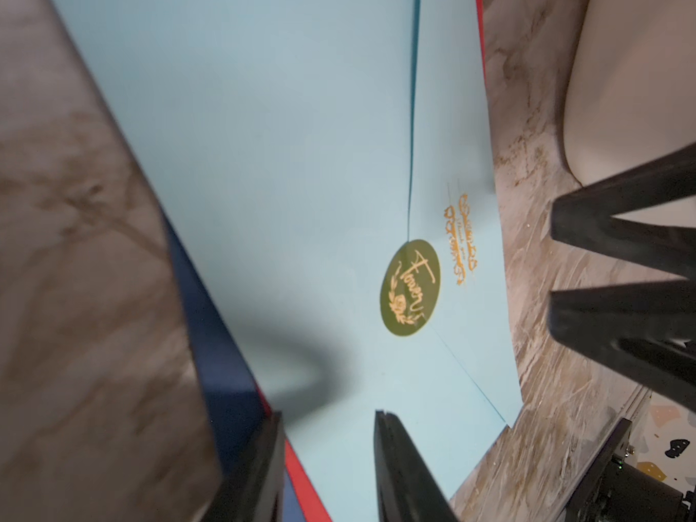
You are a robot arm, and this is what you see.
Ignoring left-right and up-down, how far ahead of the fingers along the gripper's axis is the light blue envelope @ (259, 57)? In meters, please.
roughly 0.020 meters
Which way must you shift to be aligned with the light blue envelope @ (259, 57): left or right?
left
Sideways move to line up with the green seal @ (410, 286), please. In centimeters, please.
2.8 centimeters right
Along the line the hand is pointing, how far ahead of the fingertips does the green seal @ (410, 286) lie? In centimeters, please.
roughly 3.8 centimeters
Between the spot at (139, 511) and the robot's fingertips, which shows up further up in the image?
the robot's fingertips
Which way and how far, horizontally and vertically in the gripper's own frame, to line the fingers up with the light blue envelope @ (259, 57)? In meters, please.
0.015 meters left; 0.086 meters up
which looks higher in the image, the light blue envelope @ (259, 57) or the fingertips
the light blue envelope @ (259, 57)
